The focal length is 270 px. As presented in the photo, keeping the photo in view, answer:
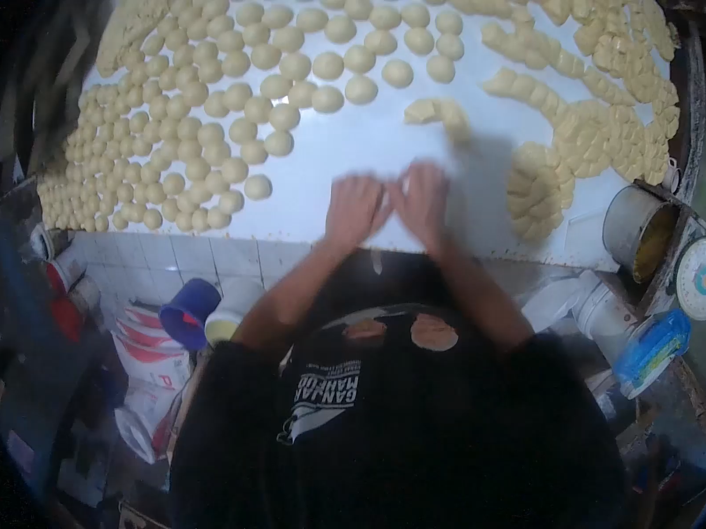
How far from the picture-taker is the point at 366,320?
1.196 ft

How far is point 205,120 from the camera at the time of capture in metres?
0.389

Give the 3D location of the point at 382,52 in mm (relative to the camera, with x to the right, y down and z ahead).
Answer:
(38, -337, 331)

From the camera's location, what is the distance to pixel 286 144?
0.415m

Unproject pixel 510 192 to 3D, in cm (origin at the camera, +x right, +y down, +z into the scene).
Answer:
(30.3, -14.0, 44.7)

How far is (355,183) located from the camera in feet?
1.376

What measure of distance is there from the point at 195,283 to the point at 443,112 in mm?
1686

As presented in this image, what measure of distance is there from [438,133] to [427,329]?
31.8 centimetres

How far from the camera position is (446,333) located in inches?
12.00

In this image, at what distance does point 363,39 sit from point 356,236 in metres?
0.334

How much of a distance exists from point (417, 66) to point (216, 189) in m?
0.418

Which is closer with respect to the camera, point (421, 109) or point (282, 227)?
point (421, 109)

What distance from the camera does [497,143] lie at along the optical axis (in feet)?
1.329

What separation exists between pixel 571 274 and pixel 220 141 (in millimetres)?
1179

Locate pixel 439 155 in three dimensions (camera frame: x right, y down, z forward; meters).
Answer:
(0.146, -0.187, 0.422)

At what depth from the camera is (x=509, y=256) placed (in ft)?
1.751

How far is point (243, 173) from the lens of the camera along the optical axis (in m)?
0.446

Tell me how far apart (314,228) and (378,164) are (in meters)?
0.165

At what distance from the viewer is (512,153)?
1.353 feet
